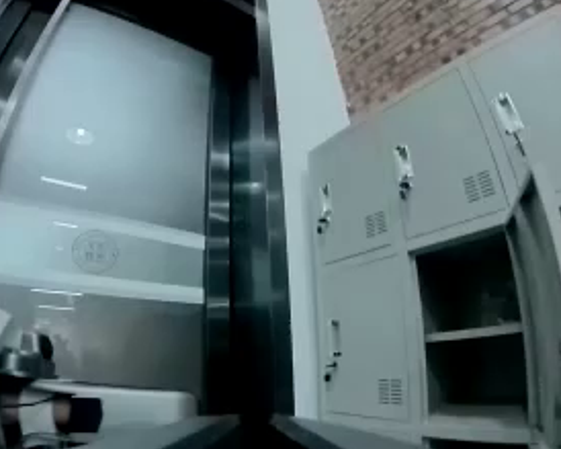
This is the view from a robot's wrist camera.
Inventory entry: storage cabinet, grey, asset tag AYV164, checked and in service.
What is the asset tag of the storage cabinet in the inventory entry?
AYV164
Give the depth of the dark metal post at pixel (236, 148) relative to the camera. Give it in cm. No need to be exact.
122 centimeters
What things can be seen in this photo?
Lockers, a glass door with a dark metal frame, a brick wall, gripper jaws
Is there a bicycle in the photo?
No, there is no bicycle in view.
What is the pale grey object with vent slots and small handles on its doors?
It is a set of metal lockers.
